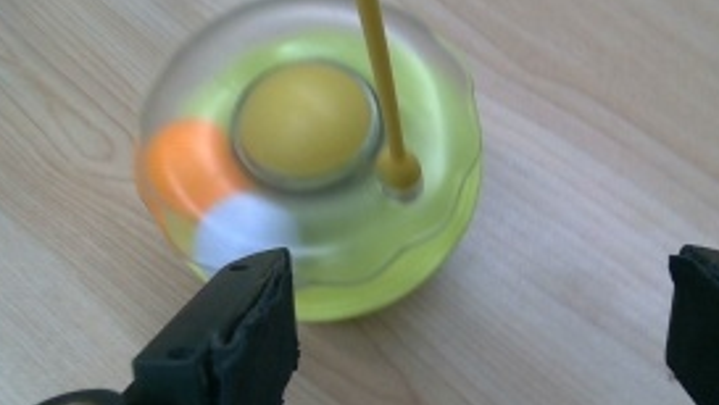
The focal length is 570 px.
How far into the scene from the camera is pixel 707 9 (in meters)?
0.228

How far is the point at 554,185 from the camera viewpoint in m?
0.198

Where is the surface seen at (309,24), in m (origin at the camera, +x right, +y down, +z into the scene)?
(-0.013, -0.048, 0.163)

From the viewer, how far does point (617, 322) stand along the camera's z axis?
0.582ft

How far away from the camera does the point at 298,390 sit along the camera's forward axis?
17.4cm

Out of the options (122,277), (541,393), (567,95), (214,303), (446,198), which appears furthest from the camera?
(567,95)

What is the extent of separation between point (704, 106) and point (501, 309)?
117 mm

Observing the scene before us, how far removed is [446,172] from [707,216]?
4.37 inches

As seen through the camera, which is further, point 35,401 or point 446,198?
point 35,401

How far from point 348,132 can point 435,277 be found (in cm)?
6.4

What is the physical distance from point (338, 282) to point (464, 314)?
0.054 metres

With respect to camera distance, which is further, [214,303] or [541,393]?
[541,393]

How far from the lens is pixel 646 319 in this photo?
0.582 ft

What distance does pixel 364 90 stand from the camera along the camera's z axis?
0.152 m

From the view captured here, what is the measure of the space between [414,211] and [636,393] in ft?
0.313

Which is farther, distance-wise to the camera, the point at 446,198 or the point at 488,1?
the point at 488,1

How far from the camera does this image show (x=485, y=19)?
0.228 m

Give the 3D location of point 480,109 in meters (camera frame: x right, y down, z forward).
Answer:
(0.045, -0.035, 0.212)

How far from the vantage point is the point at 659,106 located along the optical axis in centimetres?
21.0

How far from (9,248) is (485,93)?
0.169 metres

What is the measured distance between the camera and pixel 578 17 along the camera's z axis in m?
0.228

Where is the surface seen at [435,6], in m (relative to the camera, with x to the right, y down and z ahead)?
(0.031, -0.078, 0.231)

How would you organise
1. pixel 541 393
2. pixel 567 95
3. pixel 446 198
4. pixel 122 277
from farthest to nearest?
pixel 567 95
pixel 122 277
pixel 541 393
pixel 446 198
